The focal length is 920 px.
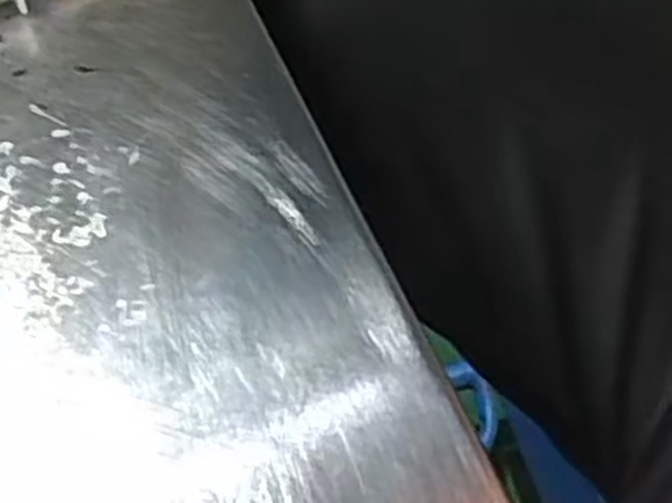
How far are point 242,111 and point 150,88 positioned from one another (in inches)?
1.11

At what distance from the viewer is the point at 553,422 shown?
38.4 cm

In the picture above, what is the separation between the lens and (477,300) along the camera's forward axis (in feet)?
1.236

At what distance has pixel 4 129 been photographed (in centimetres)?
25.3

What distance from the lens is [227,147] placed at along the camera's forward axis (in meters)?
0.261

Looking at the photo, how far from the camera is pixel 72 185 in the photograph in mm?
250

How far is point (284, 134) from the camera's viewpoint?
0.264m

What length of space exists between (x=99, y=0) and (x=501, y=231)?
17.9 centimetres

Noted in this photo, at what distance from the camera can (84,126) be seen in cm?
25.7

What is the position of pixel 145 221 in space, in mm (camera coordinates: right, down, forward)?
(-52, -8, 248)

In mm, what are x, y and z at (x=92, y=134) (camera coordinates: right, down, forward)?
(-69, -33, 256)

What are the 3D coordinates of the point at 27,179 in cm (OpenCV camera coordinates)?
(-8.5, -2.0, 24.9)

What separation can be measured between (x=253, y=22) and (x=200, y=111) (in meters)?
0.036

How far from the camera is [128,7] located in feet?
0.900

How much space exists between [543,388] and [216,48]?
200 millimetres

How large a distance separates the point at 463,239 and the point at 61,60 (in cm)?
17.5

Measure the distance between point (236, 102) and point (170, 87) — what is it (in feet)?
0.067

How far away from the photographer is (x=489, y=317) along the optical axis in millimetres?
378
